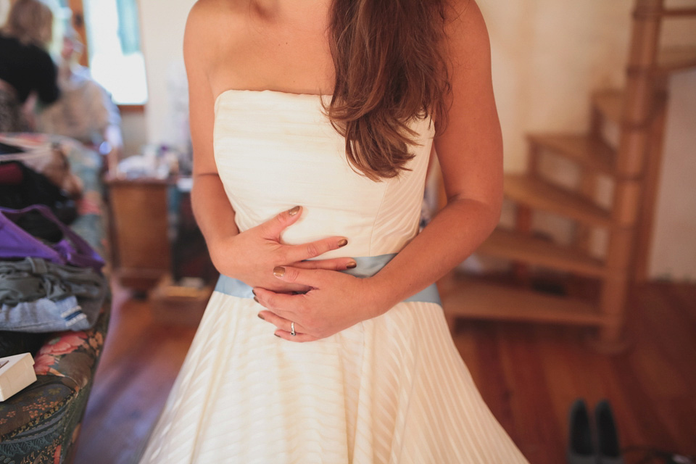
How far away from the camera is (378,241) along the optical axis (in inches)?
36.7

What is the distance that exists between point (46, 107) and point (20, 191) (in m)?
1.70

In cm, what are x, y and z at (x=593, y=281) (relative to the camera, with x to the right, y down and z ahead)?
(142, 29, 321)

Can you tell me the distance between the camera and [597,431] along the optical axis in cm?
175

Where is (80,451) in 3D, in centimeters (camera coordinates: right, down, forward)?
(-90, 74, 187)

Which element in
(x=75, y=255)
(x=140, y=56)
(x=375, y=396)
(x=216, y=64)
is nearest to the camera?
(x=375, y=396)

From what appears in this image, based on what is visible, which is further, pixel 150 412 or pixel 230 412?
pixel 150 412

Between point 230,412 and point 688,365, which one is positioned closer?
point 230,412

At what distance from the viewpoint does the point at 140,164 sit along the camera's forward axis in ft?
9.55

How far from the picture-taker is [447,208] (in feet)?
3.09

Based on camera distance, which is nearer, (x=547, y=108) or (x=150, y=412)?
(x=150, y=412)

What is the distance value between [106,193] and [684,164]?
3150 mm

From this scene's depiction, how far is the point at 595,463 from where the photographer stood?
5.51 feet

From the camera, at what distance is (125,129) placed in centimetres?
377

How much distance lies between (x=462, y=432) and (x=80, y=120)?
9.37 feet

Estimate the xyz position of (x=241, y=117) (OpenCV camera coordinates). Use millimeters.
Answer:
(-175, -190, 917)

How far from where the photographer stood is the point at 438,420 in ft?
2.81

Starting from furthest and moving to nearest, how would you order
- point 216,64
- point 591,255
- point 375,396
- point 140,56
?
point 140,56
point 591,255
point 216,64
point 375,396

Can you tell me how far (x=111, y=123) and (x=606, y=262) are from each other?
2.67 meters

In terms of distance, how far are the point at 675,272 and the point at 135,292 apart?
3000 millimetres

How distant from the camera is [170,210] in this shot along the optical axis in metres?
2.75

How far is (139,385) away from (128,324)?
0.55 metres

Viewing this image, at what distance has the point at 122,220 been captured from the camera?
2.94 m
